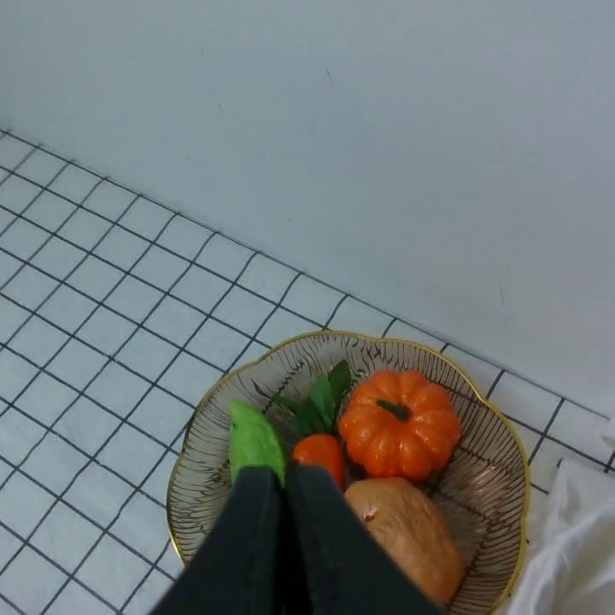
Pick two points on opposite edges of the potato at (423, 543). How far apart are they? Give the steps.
Actual span: about 8.5 cm
Endpoints: (368, 479), (458, 585)
Span in pixels = sqrt((458 - 368)^2 + (585 - 479)^2) = 139 px
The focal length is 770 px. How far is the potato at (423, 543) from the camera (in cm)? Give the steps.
Depth = focal length * actual span / span in pixels = 770 * 8.5 / 139 = 47.1 cm
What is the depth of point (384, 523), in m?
0.496
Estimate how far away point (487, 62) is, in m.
0.348
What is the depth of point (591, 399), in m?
0.547
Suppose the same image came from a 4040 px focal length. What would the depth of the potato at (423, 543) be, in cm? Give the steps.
Depth = focal length * actual span / span in pixels = 4040 * 8.5 / 139 = 247.1 cm
